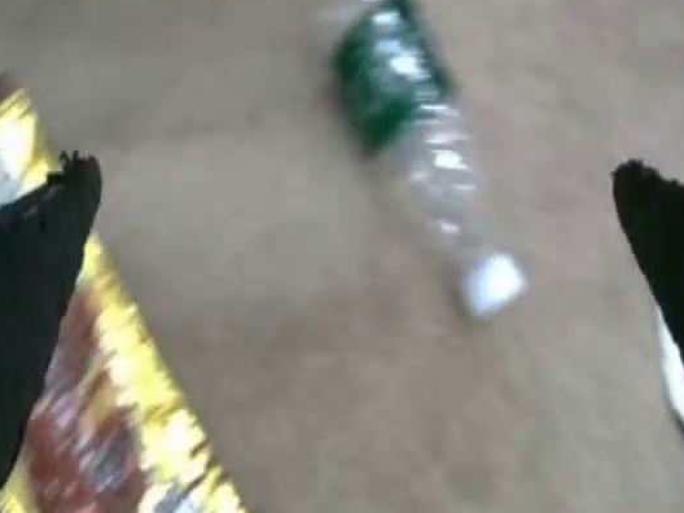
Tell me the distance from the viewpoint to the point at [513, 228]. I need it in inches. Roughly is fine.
17 inches.
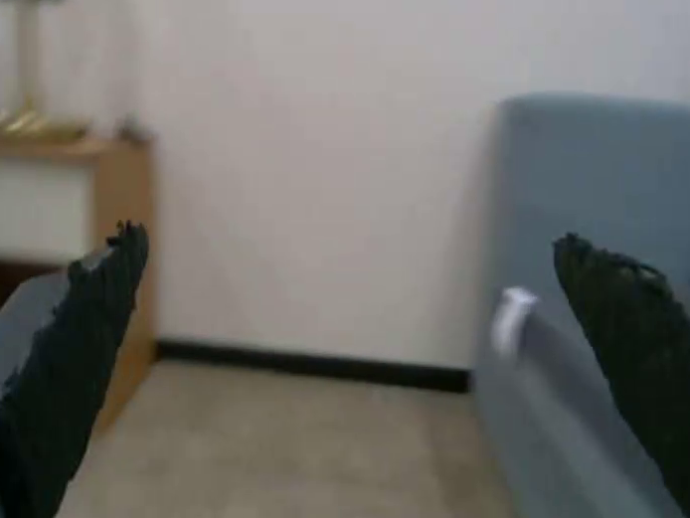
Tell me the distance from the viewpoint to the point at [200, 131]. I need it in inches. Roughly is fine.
47 inches.
